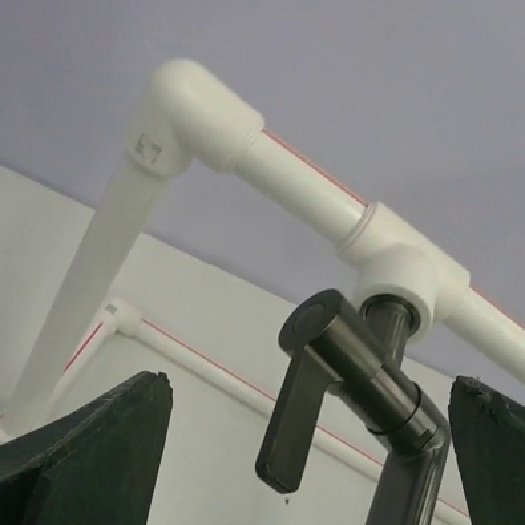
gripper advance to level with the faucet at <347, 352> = 29 mm
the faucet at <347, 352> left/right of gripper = right
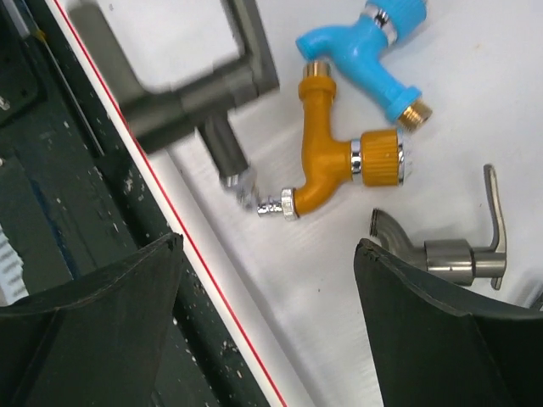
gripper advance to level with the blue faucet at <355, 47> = 146 mm
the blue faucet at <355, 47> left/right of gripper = right
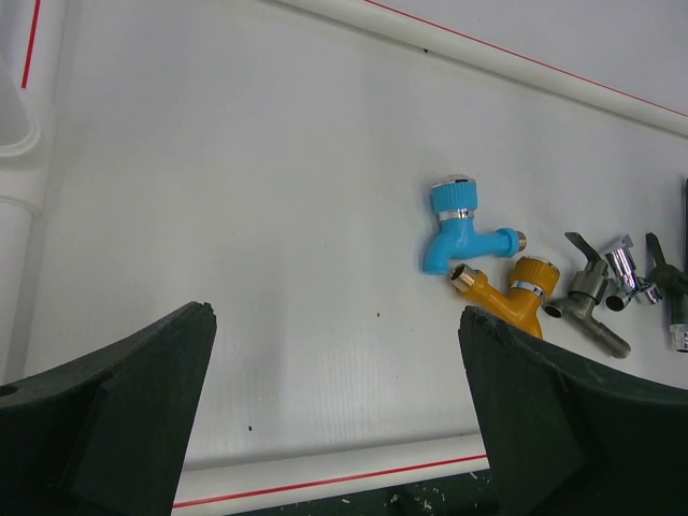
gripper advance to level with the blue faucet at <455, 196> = 183 mm
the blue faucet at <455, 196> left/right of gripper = right
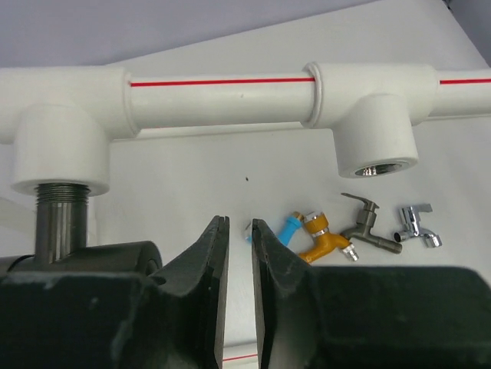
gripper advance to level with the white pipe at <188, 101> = 35 mm
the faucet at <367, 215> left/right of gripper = right
